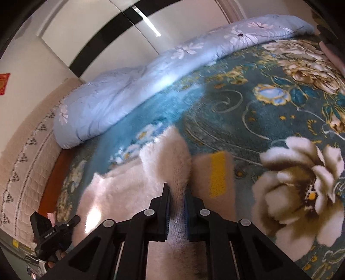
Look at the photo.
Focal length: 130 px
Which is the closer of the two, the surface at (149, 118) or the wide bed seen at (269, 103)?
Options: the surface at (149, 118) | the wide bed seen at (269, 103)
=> the wide bed seen at (269, 103)
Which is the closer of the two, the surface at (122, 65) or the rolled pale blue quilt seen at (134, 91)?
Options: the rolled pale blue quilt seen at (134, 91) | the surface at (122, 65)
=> the rolled pale blue quilt seen at (134, 91)
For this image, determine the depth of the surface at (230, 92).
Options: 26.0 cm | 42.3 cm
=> 26.0 cm
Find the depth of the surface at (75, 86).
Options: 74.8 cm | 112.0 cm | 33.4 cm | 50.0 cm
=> 112.0 cm
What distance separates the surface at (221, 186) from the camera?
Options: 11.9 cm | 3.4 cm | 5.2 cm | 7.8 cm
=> 11.9 cm
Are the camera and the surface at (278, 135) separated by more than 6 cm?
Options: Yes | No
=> Yes
